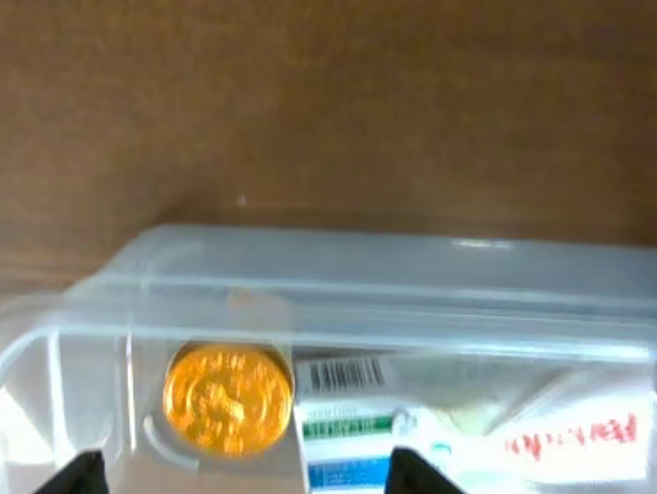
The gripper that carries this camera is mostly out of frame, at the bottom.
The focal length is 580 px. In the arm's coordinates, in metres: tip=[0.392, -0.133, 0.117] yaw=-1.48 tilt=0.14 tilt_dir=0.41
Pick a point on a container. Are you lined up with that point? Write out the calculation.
Container: pixel (324, 294)
Spot straight below the gripper: (265, 257)
Offset right in the picture ≈ 0.022 m
Offset up in the picture ≈ -0.014 m
Picture right, in the arm's axes = (cos(yaw), sin(yaw)) = (cos(-1.48), sin(-1.48)) = (0.091, -0.996)
Picture up, in the arm's axes = (-sin(yaw), cos(yaw)) = (0.996, 0.091)
Move = offset right · picture right + offset up · picture up = 0.022 · (0.091, -0.996) + (-0.014) · (0.996, 0.091) = (-0.012, -0.023) m
Goal = tip + move = (0.392, -0.133) + (-0.012, -0.023) = (0.380, -0.156) m
Length of the move = √((-0.012)² + (-0.023)²) = 0.026 m
Lined up (within 0.02 m)? 0.026 ≥ 0.02, so no
